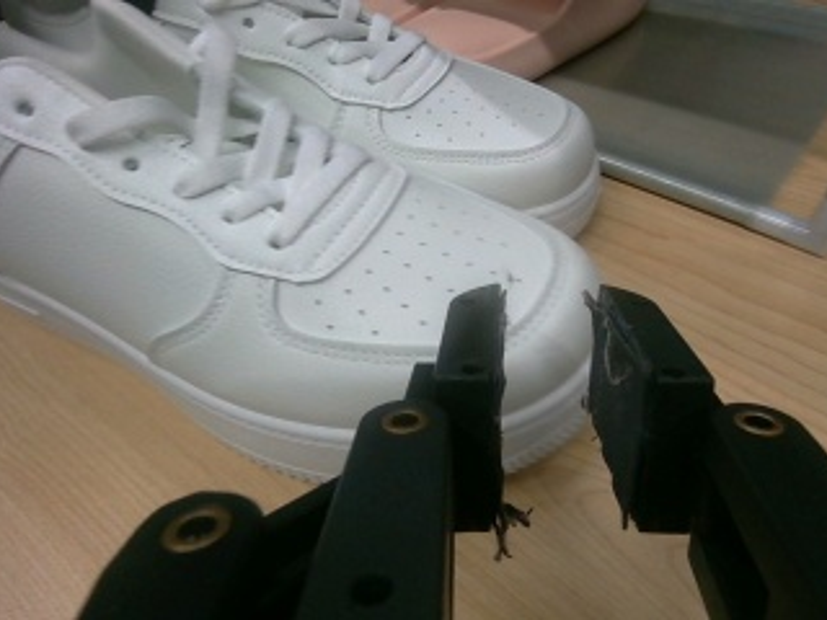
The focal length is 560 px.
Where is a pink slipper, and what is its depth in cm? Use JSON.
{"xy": [518, 34], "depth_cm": 33.1}
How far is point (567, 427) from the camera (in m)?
0.16
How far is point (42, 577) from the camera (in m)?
0.16
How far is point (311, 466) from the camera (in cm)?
16.1
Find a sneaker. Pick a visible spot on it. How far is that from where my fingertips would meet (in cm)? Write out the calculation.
Where the fingertips would meet: pixel (537, 342), depth ≈ 11.2 cm
Sneaker: pixel (202, 236), depth ≈ 15.4 cm
Ahead = object depth - fingertip depth = 15.4 - 11.2 = 4.2 cm
Right of the fingertips ≈ -8.9 cm
Down from the fingertips ≈ -2.7 cm
Distance = √(ahead² + right² + down²) = √(4.2² + (-8.9)² + (-2.7)²) = 10.2 cm
